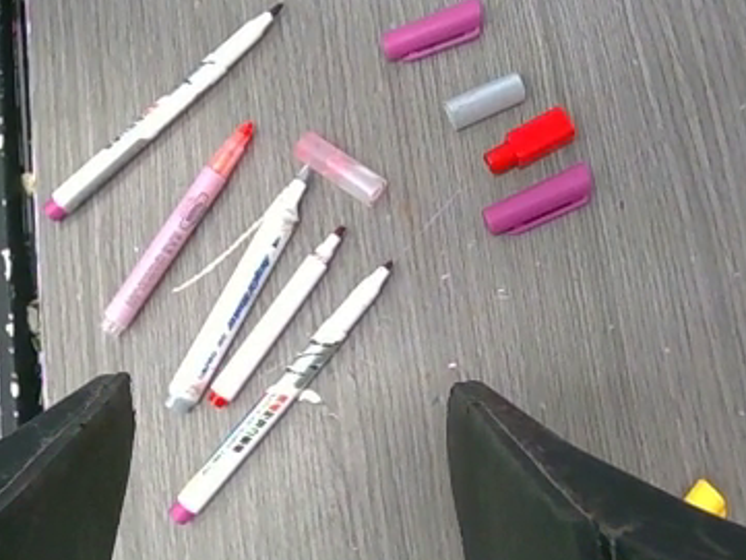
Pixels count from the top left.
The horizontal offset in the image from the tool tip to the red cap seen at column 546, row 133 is 9.6cm to the right.
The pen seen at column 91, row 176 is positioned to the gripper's left.
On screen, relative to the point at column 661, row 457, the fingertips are higher.
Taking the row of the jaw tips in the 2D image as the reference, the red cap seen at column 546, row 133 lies above it.
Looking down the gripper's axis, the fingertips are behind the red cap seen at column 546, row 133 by 16.3cm.
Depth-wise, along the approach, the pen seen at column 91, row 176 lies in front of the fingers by 18.1cm.
